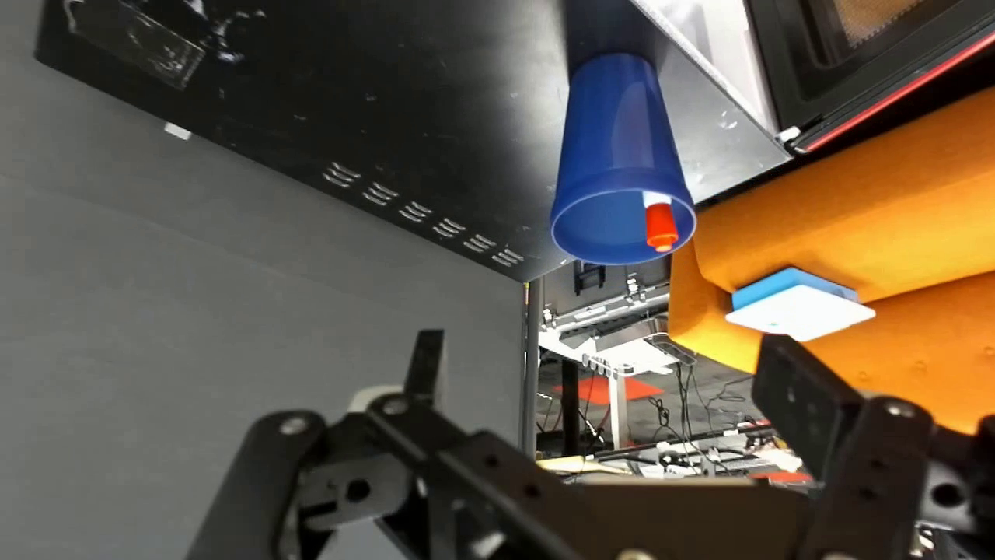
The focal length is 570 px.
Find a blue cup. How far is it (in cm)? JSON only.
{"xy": [614, 136], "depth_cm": 33.4}
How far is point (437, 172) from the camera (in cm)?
51.1
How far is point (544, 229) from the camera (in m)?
0.587
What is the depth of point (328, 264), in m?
0.669
